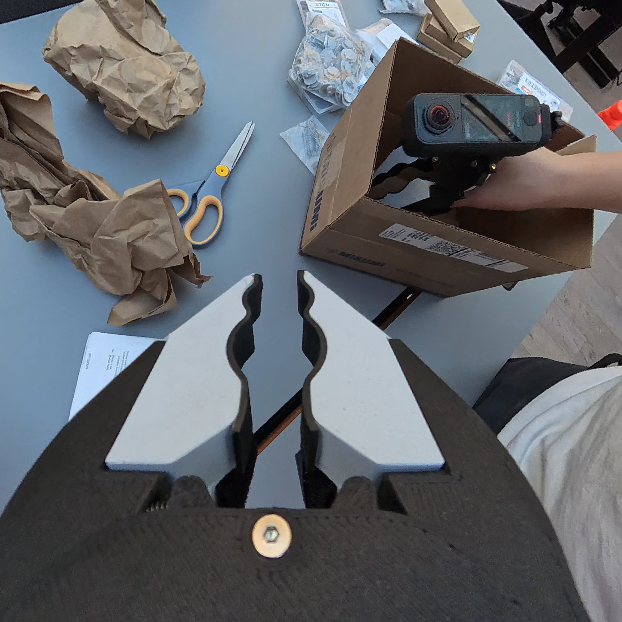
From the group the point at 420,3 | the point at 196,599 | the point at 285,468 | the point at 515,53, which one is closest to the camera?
the point at 196,599

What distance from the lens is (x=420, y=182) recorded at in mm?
362

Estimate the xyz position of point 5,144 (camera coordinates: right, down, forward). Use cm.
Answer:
(-24.2, -13.1, 23.7)

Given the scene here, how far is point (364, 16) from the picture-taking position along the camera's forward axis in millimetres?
588

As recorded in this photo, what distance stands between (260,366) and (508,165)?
0.325 m

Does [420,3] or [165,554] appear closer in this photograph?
[165,554]

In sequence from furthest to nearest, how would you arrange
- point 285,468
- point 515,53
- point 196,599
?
point 515,53 → point 285,468 → point 196,599

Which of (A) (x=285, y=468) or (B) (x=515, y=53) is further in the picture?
(B) (x=515, y=53)

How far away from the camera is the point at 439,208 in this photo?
0.357 metres

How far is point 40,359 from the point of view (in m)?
0.306

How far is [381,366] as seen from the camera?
0.288 feet

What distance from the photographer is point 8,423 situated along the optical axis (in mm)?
286

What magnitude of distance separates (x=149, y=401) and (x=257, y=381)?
1.023 feet

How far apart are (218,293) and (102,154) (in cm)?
21.9

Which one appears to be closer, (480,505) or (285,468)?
(480,505)

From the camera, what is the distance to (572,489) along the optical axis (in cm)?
28.5

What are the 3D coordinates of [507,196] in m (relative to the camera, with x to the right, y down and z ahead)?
(0.192, -0.114, 0.346)

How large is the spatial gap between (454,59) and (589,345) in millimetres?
1641

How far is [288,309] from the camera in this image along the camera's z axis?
1.353ft

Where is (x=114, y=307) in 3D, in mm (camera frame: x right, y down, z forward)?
(-210, -3, 332)

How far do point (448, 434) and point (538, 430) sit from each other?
34.8 cm

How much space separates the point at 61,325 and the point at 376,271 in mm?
373

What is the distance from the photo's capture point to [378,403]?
7.8 cm
